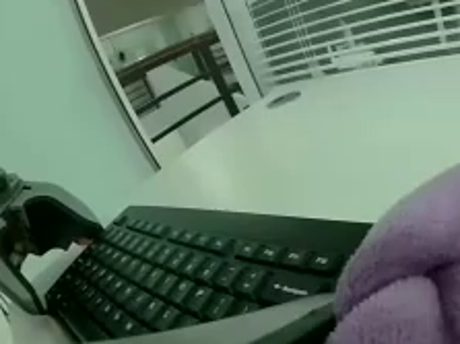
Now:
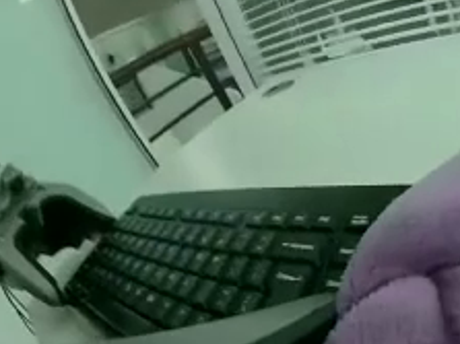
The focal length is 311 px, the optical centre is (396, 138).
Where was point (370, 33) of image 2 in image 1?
[381, 48]
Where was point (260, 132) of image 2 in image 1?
[264, 142]
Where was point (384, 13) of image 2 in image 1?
[396, 28]
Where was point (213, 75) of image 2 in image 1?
[221, 79]
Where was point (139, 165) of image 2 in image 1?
[140, 166]
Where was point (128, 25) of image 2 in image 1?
[140, 24]
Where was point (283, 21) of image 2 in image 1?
[293, 31]
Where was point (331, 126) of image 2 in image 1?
[333, 144]
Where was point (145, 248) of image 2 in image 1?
[130, 262]
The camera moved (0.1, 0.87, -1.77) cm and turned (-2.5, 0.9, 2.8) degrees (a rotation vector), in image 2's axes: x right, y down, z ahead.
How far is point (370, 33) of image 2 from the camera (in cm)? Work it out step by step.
In image 1: (381, 48)
Lens distortion: small
With the camera's turn undone = (381, 48) rotated by (2.5, -0.9, -2.8) degrees = (371, 34)
Parallax in x = 371 − 370 = 1 px, too small to triangulate
Depth ≈ 55.1 cm
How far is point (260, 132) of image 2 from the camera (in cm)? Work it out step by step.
In image 1: (264, 142)
Lens distortion: too large to triangulate
Depth ≈ 40.3 cm
